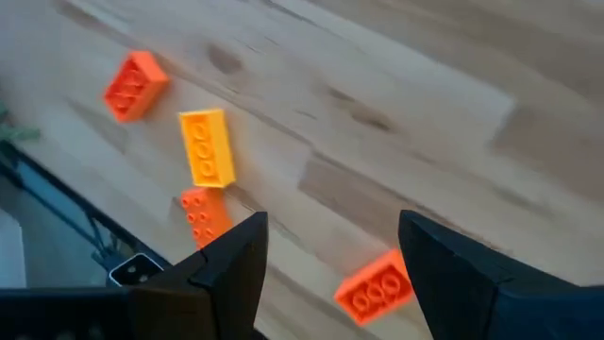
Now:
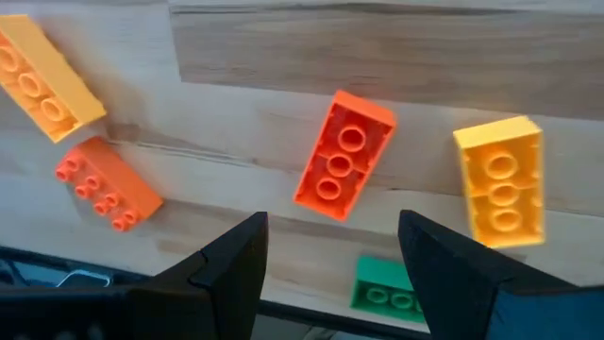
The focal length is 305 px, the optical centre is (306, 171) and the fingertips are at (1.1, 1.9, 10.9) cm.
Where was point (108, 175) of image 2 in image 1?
[214, 217]
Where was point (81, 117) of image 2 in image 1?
[223, 181]
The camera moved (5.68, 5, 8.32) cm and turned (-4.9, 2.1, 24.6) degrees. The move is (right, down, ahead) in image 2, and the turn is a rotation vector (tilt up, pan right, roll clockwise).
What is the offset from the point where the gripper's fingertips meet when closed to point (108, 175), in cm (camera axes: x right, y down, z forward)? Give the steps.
Same point in image 1: (214, 217)
Lens distortion: small
Without the rotation = (214, 217) rotated by (4.9, -2.1, -24.6) degrees = (225, 228)
Disparity in x = 225 - 108 = 117 px
Pixels from centre = 225 - 306 = -81 px
Depth = (focal length × move right - pixels from centre × move ahead) / disparity = (305 × 5.68 - (-81) × 8.32) / 117 = (1732.4 - (-673.92)) / 117 = 2406.32 / 117 = 20.6 cm
Right of the camera ≈ -13.6 cm
Down from the camera ≈ 0.3 cm
From the fingertips = (right, down, depth) - fingertips = (-13.6, 0.3, 20.6) - (1.1, 1.9, 10.9) = (-14.7, -1.6, 9.7) cm
Between the fingers? no
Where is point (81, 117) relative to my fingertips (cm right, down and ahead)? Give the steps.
Same point in image 1: (223, 181)
Lens distortion: small
Without the rotation = (223, 181) rotated by (4.9, -2.1, -24.6) degrees = (218, 192)
Disparity in x = 218 - 81 = 137 px
Pixels from centre = 218 - 306 = -88 px
Depth = (focal length × move right - pixels from centre × move ahead) / disparity = (305 × 5.68 - (-88) × 8.32) / 137 = (1732.4 - (-732.16)) / 137 = 2464.56 / 137 = 18.0 cm
Right of the camera ≈ -13.5 cm
Down from the camera ≈ -3.2 cm
From the fingertips = (right, down, depth) - fingertips = (-13.5, -3.2, 18.0) - (1.1, 1.9, 10.9) = (-14.6, -5.1, 7.1) cm
Between the fingers? no
